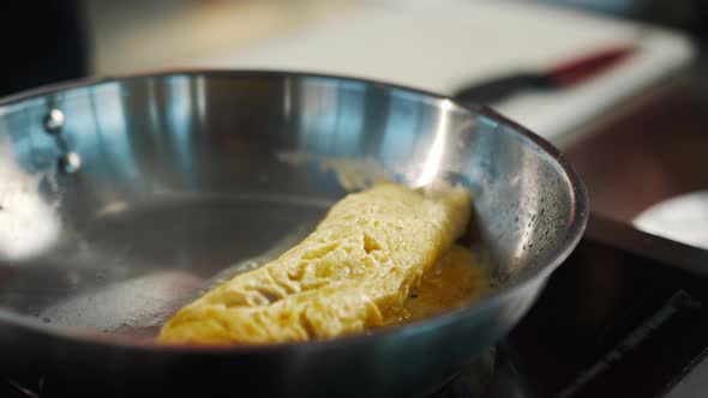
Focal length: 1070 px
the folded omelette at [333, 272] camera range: 483 mm.
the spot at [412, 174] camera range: 563 mm.
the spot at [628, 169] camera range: 713 mm.
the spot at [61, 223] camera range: 547 mm.
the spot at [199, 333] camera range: 437 mm.
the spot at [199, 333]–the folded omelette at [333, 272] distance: 74 mm.
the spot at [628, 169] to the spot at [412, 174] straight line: 213 mm.
